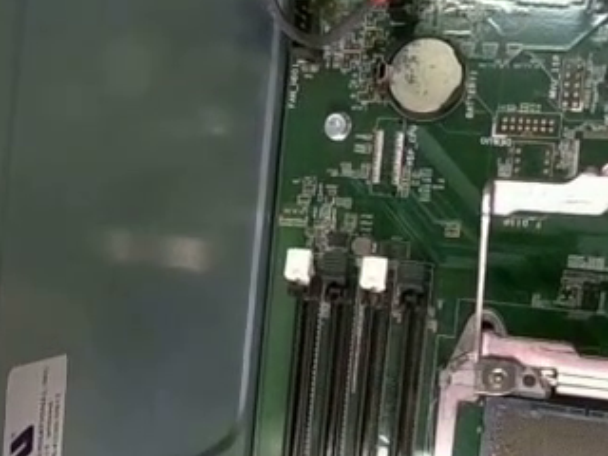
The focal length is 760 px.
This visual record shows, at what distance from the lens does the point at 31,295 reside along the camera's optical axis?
0.111m

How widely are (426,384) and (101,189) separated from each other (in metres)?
0.111

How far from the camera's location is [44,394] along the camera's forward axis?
117 mm

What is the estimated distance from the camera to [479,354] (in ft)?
0.635

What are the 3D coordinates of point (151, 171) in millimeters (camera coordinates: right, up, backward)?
(-30, 11, -147)

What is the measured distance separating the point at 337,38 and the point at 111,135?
0.278 ft

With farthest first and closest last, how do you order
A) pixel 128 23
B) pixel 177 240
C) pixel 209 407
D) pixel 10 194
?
pixel 209 407
pixel 177 240
pixel 128 23
pixel 10 194

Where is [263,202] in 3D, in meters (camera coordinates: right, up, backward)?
(-0.011, 0.007, -0.209)

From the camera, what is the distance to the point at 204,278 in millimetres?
178

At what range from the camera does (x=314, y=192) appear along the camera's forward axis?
21.2 cm

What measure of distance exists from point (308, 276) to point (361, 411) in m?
0.041

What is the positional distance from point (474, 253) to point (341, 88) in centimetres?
5.8

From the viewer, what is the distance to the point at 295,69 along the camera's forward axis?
0.214m

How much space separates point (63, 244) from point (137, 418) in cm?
4.8

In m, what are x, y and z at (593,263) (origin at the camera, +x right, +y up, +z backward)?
(0.074, -0.009, -0.194)

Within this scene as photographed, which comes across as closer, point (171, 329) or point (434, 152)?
point (171, 329)

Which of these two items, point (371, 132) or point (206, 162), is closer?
point (206, 162)

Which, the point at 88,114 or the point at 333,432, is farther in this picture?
the point at 333,432

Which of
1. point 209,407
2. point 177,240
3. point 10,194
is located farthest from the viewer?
point 209,407

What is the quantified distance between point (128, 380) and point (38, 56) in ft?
0.216

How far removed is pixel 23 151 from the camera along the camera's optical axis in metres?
0.107

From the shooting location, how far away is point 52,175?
0.376ft

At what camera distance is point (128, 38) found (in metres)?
0.135
